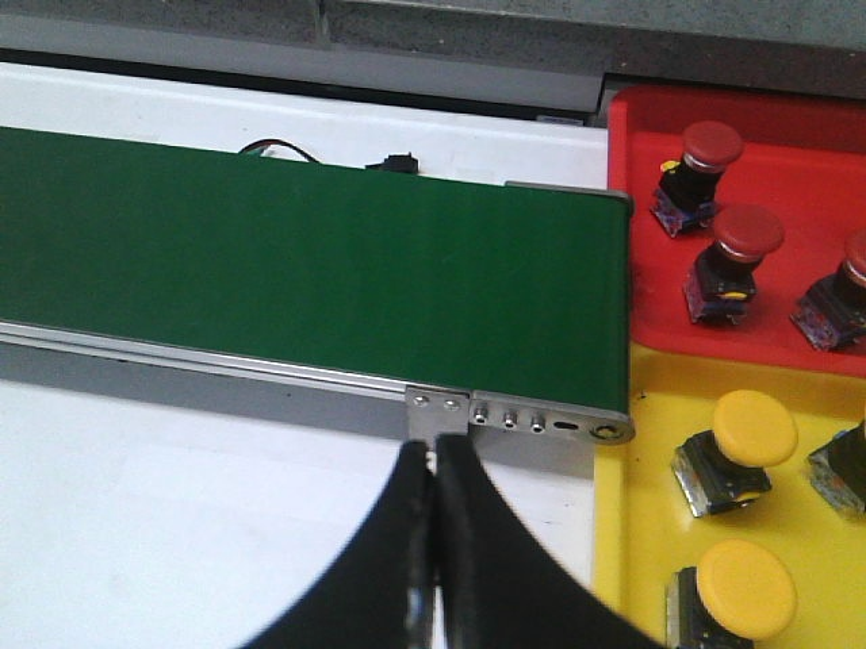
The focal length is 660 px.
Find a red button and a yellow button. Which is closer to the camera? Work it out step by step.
Red button: at (711, 142), depth: about 42.0 cm
Yellow button: at (747, 591), depth: about 26.4 cm
Depths: 26.4 < 42.0
Closer to the camera: yellow button
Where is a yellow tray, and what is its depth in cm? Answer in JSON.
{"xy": [647, 533], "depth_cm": 35.2}
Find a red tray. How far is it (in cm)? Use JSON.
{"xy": [801, 168], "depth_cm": 51.8}
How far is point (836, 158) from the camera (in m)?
0.522
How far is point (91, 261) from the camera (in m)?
0.379
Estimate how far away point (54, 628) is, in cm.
33.1
